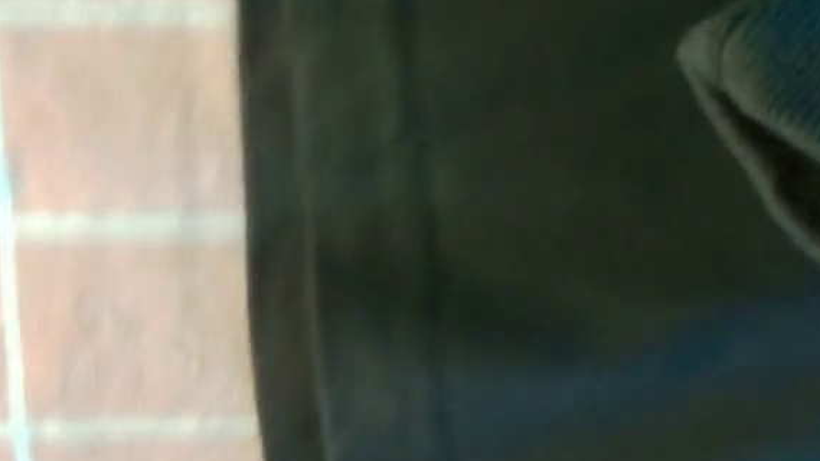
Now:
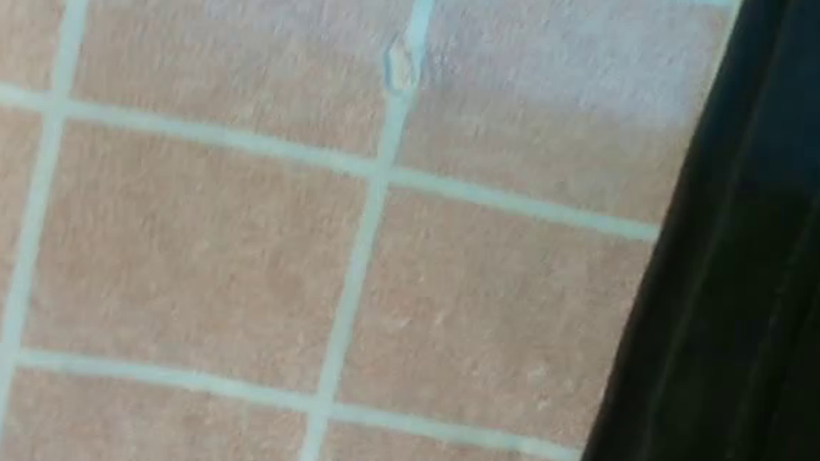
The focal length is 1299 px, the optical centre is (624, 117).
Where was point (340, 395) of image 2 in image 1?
out of view
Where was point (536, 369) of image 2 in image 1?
out of view
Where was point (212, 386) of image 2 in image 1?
out of view
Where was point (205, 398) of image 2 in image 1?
out of view
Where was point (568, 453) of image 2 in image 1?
[231, 4]
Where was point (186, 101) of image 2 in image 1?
out of view
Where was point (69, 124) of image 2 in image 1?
out of view
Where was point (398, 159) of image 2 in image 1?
out of view
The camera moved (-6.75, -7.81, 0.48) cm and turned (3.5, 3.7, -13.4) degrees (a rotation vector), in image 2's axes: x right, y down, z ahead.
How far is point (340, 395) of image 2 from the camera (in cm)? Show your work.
In image 1: out of view, so can't triangulate
Depth ≈ 20.8 cm
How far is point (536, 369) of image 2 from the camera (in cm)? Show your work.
In image 1: out of view, so can't triangulate
Depth ≈ 21.1 cm
